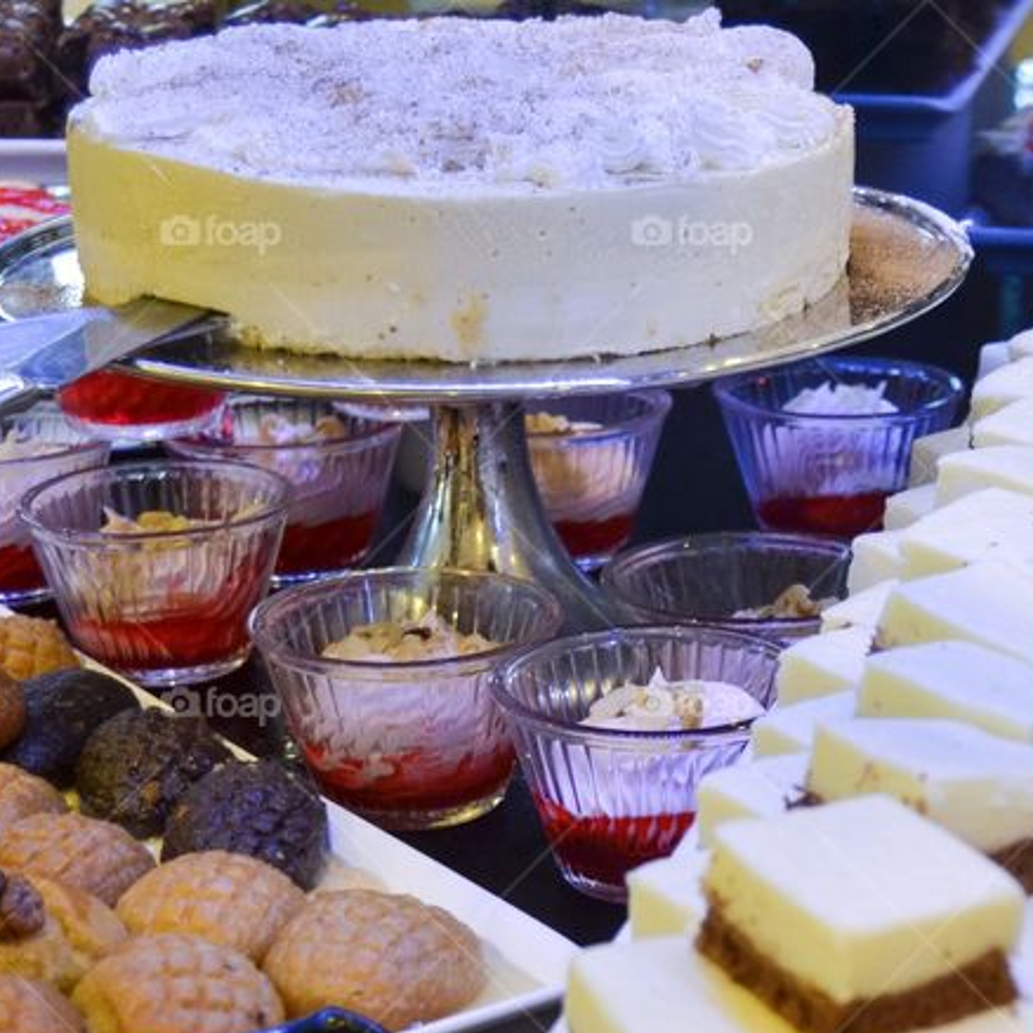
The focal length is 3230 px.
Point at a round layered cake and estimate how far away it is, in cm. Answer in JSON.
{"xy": [465, 182], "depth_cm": 87.6}
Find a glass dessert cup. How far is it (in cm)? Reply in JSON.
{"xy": [402, 703], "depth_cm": 87.7}
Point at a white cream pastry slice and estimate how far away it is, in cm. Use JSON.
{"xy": [859, 920], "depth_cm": 62.8}
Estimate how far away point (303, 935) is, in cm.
78.4
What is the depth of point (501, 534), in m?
0.99
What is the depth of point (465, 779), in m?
0.90
